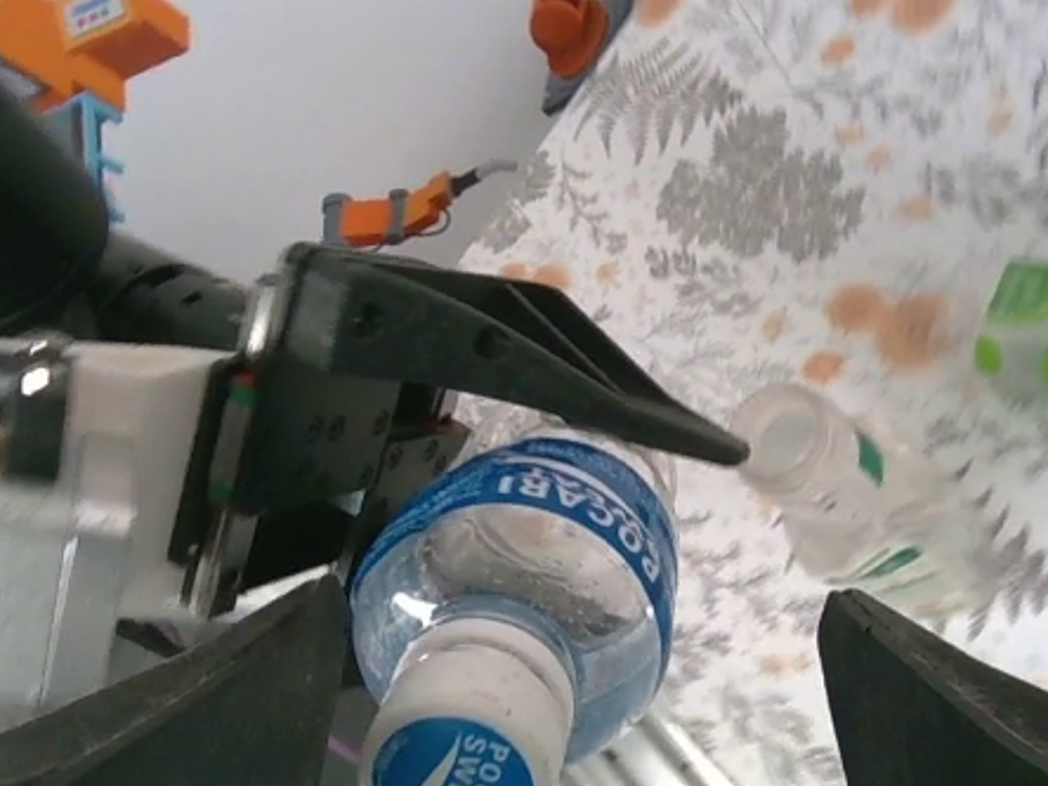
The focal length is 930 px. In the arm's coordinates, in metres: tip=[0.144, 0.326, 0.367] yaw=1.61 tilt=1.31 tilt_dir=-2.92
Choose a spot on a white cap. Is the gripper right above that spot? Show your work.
White cap: at (463, 751)
Spot straight below the gripper: (653, 632)
Offset right in the image ≈ -0.010 m
Offset up in the image ≈ -0.024 m
Image right, in the arm's axes = (cos(yaw), sin(yaw)) = (cos(1.61), sin(1.61)) = (-0.039, 0.999)
Image up, in the arm's axes = (-sin(yaw), cos(yaw)) = (-0.999, -0.039)
Move = offset right · image right + offset up · image up = -0.010 · (-0.039, 0.999) + (-0.024) · (-0.999, -0.039) = (0.024, -0.009) m
New position = tip + move = (0.144, 0.326) + (0.024, -0.009) = (0.168, 0.317) m
Length of the move = √(0.024² + (-0.009)²) = 0.026 m
Lined up (within 0.02 m)? 0.026 ≥ 0.02, so no
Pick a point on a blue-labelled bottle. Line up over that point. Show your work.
Blue-labelled bottle: at (511, 598)
Spot straight below the gripper: (653, 632)
Offset right in the image ≈ -0.020 m
Offset up in the image ≈ 0.006 m
Image right, in the arm's axes = (cos(yaw), sin(yaw)) = (cos(1.61), sin(1.61)) = (-0.039, 0.999)
Image up, in the arm's axes = (-sin(yaw), cos(yaw)) = (-0.999, -0.039)
Move = offset right · image right + offset up · image up = -0.020 · (-0.039, 0.999) + 0.006 · (-0.999, -0.039) = (-0.005, -0.020) m
New position = tip + move = (0.144, 0.326) + (-0.005, -0.020) = (0.139, 0.306) m
Length of the move = √((-0.005)² + (-0.020)²) = 0.021 m
Lined up before the move (within 0.02 m)? 0.021 ≥ 0.02, so no
